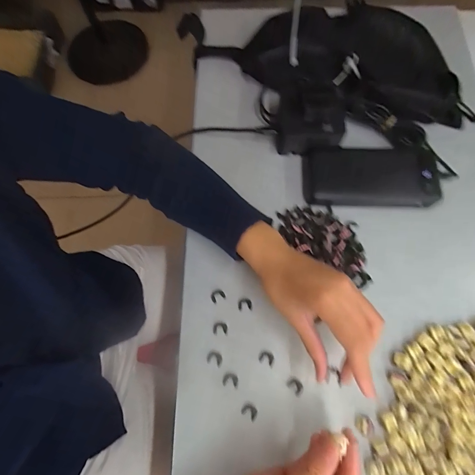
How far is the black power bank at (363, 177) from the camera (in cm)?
36.5
